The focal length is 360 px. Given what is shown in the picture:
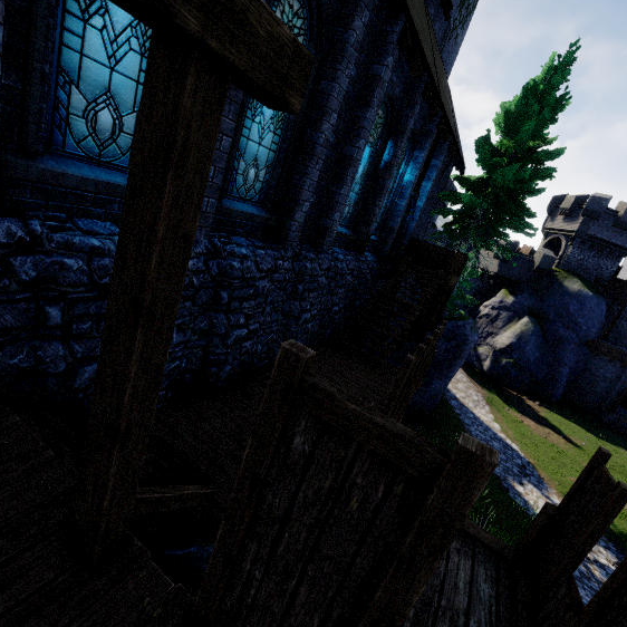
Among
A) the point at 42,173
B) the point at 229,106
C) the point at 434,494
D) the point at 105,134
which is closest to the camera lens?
the point at 434,494

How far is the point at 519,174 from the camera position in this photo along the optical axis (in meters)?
16.9

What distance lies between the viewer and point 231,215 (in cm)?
678

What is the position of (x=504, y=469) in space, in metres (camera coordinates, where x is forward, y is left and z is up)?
(18.20, -9.66, -7.88)

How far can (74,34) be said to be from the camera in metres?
3.86

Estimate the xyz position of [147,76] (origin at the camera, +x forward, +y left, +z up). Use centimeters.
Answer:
(178, 83, 119)

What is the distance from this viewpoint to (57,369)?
174 inches

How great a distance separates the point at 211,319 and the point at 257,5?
5706 millimetres

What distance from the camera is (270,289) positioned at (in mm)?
8183

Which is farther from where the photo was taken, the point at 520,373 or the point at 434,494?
the point at 520,373

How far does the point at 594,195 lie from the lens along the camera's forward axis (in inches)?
1254

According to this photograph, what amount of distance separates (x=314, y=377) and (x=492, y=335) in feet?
116

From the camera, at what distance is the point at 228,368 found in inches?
295

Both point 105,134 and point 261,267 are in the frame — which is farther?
point 261,267

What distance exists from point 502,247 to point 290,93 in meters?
21.2

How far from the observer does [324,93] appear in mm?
7580

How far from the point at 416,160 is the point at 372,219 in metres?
4.06

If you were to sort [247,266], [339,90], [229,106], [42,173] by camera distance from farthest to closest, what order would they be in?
[339,90], [247,266], [229,106], [42,173]

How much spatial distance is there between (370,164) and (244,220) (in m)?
6.28

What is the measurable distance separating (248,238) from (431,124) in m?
10.4

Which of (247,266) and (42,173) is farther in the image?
(247,266)

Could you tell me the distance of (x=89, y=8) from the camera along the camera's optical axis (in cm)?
388

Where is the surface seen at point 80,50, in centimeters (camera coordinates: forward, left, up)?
(397, 261, 294)
